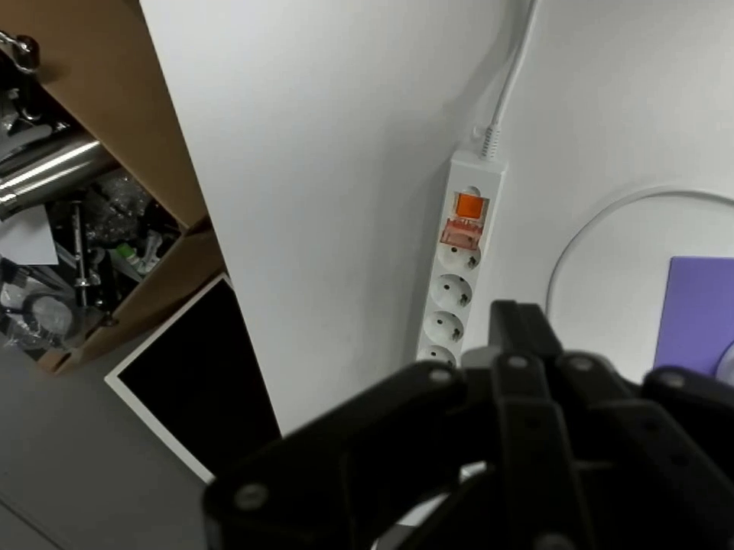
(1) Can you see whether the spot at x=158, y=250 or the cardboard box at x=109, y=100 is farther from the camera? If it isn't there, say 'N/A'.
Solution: spot at x=158, y=250
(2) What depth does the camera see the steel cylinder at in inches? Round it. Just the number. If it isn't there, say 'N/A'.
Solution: 37
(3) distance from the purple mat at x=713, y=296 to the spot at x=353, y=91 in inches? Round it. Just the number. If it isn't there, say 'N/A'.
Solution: 15
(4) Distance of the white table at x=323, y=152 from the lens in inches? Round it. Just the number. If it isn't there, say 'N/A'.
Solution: 21
